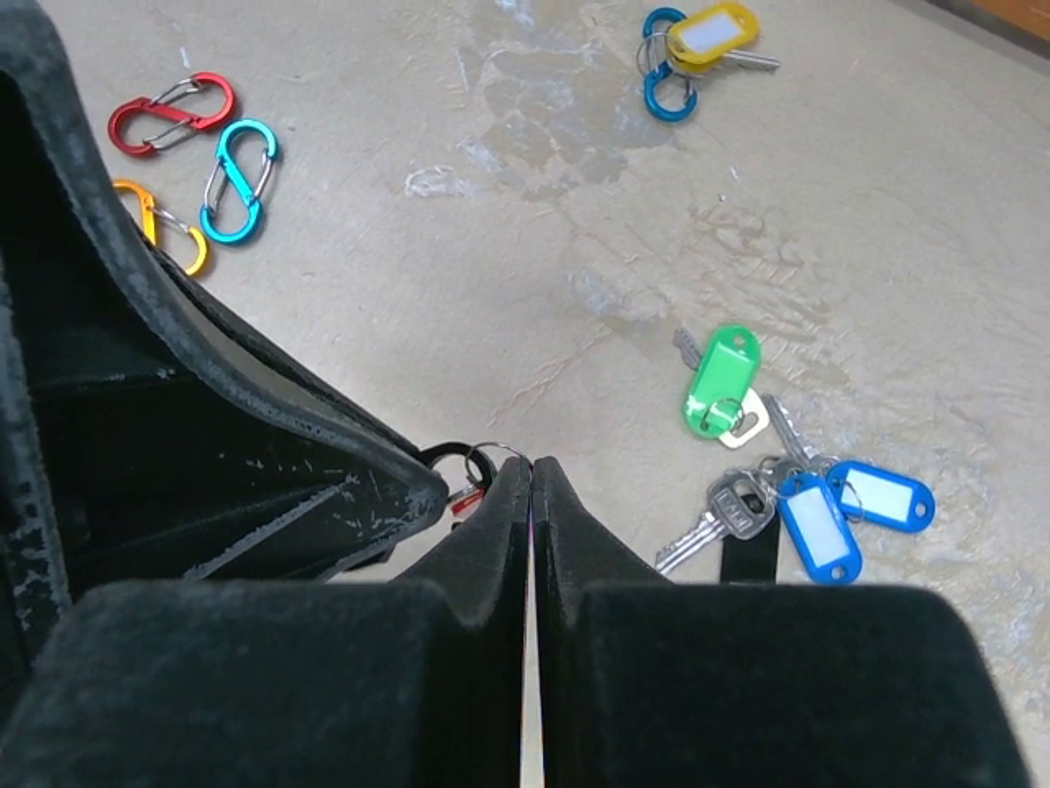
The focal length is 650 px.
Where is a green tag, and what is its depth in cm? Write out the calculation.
Position in the image: (724, 378)
Edge pixels: (702, 436), (743, 327)
Size in the image = sqrt((743 - 702)**2 + (436 - 327)**2) = 116 px
Real size ~ 4.9 cm
Distance from the camera = focal length * real size / size in the image = 650 * 4.9 / 116 = 27.5 cm
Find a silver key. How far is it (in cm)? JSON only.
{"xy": [727, 517], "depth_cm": 25.6}
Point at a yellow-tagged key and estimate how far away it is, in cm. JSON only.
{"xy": [727, 25], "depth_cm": 27.4}
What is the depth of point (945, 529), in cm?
26.5
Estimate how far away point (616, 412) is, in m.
0.261
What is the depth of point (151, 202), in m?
0.252
